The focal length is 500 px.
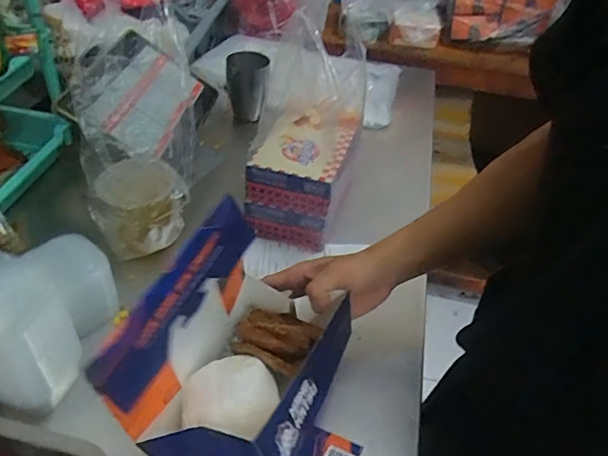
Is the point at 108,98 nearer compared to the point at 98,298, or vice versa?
the point at 98,298

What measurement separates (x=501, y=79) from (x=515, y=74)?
3.6 cm

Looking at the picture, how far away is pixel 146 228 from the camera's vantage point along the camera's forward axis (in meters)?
0.588

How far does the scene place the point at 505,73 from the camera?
1.272 m

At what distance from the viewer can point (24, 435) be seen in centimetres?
43.1

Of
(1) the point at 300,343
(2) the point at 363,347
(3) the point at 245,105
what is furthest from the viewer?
(3) the point at 245,105

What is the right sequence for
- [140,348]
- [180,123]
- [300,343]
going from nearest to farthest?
[140,348], [300,343], [180,123]

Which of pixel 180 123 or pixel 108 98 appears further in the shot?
pixel 180 123

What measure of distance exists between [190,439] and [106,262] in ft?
0.800

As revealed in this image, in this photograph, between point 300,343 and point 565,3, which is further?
point 565,3

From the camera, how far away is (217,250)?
0.392 m

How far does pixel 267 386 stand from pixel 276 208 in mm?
286

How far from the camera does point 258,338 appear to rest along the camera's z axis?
1.431 ft

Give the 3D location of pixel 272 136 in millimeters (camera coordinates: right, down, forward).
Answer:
(-40, -117, 642)

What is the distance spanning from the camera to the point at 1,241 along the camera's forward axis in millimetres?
628

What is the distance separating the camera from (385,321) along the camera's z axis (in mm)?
572

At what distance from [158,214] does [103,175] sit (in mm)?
90

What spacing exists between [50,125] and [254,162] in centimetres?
40.8

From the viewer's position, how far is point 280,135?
64.9 centimetres

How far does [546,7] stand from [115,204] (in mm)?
1137

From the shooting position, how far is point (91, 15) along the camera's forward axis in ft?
3.371

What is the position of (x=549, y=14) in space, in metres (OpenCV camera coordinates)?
(0.596, -0.519, 1.222)

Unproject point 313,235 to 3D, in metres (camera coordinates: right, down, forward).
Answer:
(0.013, 0.010, 0.649)
